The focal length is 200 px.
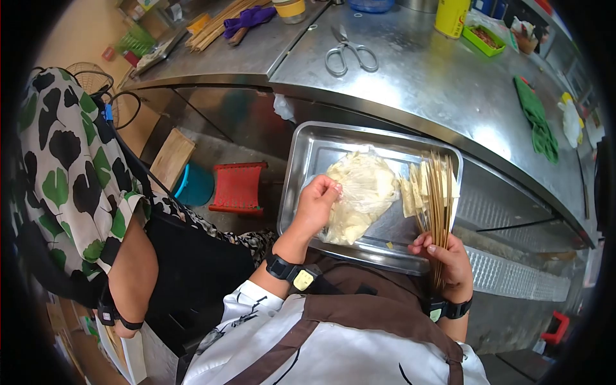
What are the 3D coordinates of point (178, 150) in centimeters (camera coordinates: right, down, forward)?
(-79.8, -21.7, 99.0)

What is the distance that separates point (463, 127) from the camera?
0.277 metres

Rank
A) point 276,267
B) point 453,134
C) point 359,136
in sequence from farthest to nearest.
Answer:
point 359,136 > point 453,134 > point 276,267

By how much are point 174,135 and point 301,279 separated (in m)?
1.216

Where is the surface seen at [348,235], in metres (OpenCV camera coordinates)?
(0.080, 0.100, 0.391)

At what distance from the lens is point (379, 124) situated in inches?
19.50

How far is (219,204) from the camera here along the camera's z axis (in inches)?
35.58

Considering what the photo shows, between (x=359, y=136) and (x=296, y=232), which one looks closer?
(x=296, y=232)

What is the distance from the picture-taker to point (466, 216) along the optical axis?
933 mm

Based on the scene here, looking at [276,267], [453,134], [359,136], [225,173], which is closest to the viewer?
[276,267]

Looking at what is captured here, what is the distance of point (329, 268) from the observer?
0.378 metres

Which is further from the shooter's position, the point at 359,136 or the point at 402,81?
the point at 359,136

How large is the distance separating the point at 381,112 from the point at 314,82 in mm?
169

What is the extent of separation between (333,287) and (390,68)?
46.1 cm

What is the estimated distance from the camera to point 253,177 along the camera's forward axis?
0.874m

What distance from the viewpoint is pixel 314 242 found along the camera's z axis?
0.462 m

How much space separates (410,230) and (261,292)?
1.137 ft

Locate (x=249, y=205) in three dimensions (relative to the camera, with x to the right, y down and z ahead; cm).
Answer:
(-27.3, 8.6, 86.1)

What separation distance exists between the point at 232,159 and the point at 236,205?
1.675 feet

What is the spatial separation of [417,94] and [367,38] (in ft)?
0.687

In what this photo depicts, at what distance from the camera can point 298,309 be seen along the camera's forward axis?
0.720 ft

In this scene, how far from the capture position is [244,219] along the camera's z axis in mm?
1143

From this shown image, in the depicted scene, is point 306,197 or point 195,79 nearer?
point 306,197
